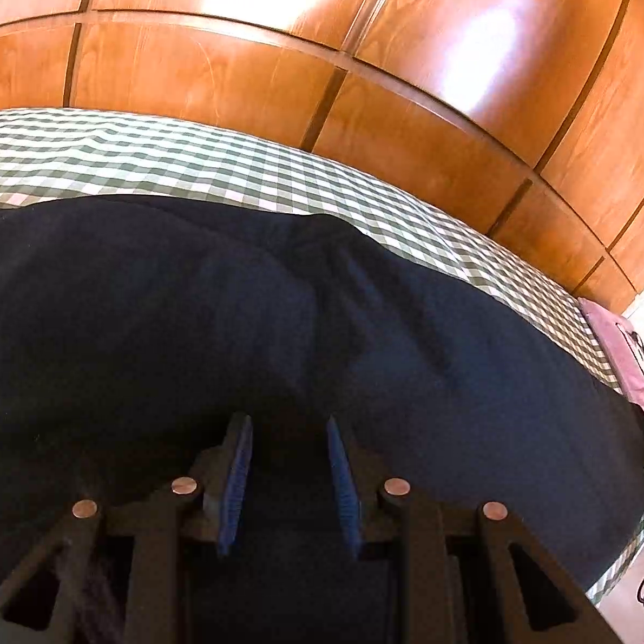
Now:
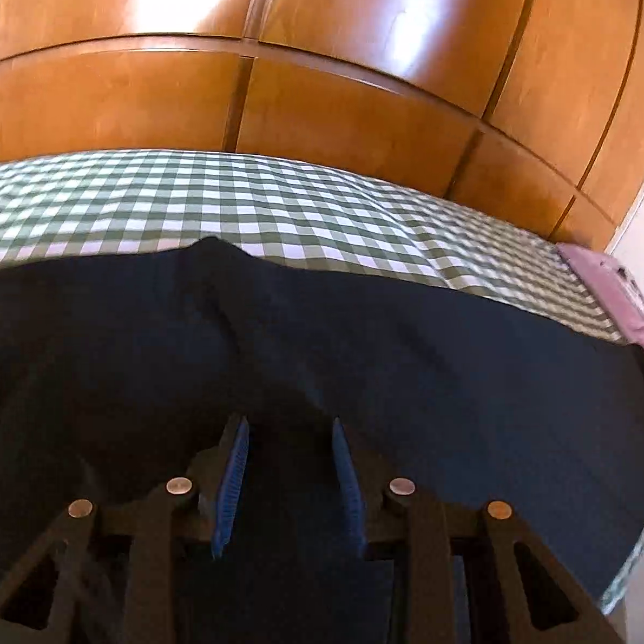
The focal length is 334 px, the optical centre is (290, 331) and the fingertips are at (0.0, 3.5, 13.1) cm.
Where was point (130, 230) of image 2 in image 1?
[229, 198]
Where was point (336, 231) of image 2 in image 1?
[403, 243]
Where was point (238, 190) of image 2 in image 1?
[321, 188]
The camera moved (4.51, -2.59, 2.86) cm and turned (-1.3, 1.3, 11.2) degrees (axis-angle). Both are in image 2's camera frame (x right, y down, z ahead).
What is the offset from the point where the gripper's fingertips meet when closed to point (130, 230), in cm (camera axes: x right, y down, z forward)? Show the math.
Same point in image 1: (229, 198)
Lens distortion: too large to triangulate
Depth by eye ≈ 22.6 cm
Right of the camera ≈ -12.3 cm
Down from the camera ≈ -7.8 cm
From the fingertips = (right, down, depth) - fingertips = (-12.3, -7.8, 22.6) - (0.0, 3.5, 13.1) = (-12.3, -11.3, 9.5) cm
Between the fingers? no
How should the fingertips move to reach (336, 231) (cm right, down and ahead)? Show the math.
Same point in image 1: (403, 243)
Lens distortion: too large to triangulate
Depth by eye ≈ 28.3 cm
Right of the camera ≈ 4.0 cm
Down from the camera ≈ -8.9 cm
From the fingertips = (right, down, depth) - fingertips = (4.0, -8.9, 28.3) - (0.0, 3.5, 13.1) = (4.0, -12.4, 15.2) cm
Between the fingers? no
